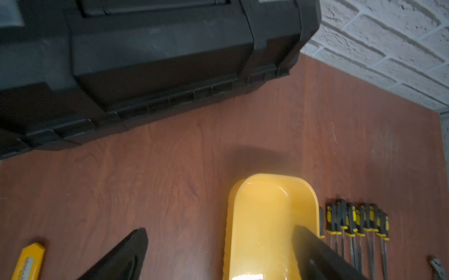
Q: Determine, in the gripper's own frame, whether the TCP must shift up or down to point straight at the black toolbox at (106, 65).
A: up
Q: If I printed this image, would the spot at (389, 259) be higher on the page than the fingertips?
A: no
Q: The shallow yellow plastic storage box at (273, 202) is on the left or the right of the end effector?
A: right
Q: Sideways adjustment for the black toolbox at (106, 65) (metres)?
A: left 0.092 metres
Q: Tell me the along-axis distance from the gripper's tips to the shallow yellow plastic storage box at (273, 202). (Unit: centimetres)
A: 18.0 centimetres
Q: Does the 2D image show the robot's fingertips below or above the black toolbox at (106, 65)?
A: below
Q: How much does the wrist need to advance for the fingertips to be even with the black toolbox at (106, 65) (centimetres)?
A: 7.7 centimetres
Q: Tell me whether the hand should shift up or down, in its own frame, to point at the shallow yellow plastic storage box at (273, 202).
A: down
